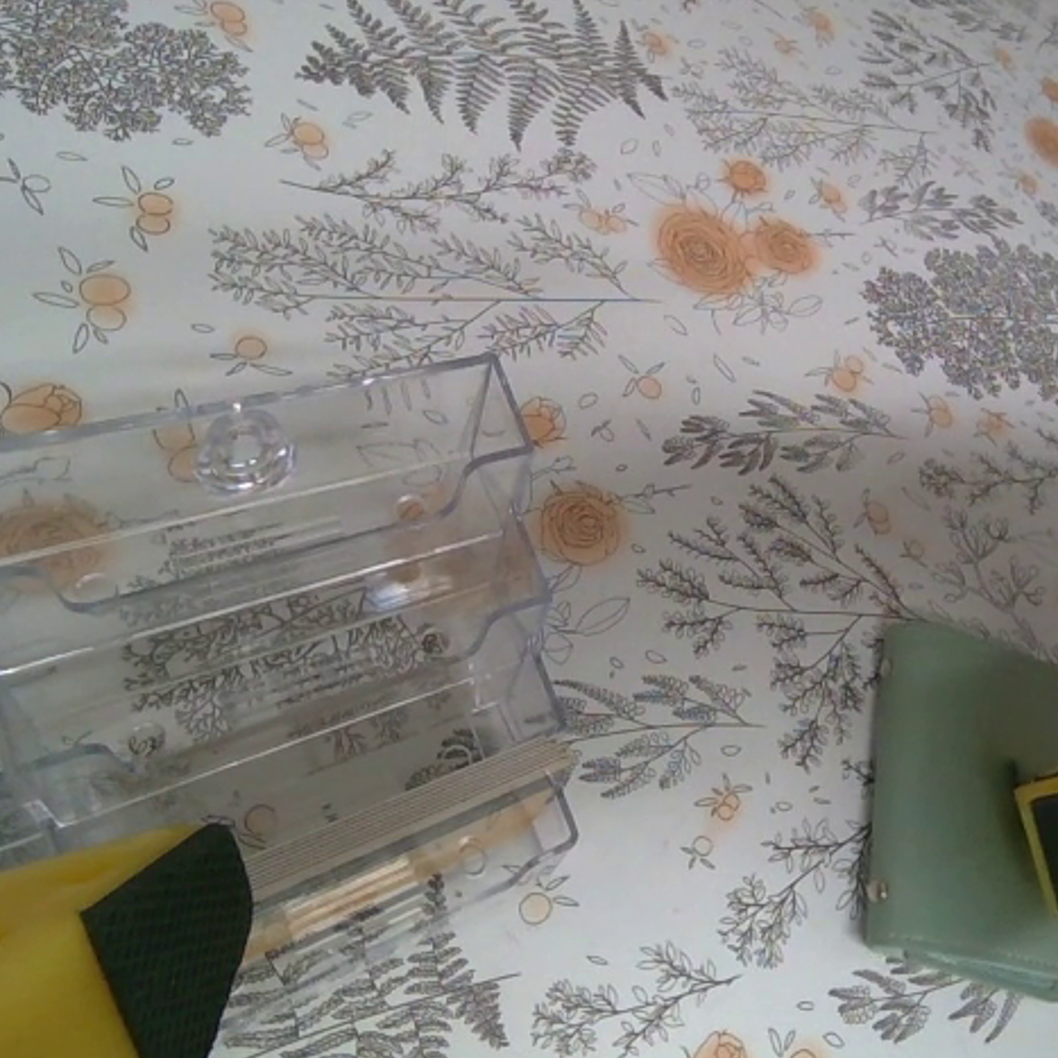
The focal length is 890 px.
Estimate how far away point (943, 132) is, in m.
0.470
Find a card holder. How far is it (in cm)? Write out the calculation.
Position in the image: (952, 798)
Edges: (978, 976), (994, 639)
Apparent size = √((994 - 978)² + (976 - 639)²) = 337 px
Physical size ≈ 11.3 cm
Depth = focal length · physical size / apparent size = 890 · 11.3 / 337 = 29.8 cm
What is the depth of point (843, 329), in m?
0.374
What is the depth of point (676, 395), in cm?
32.4
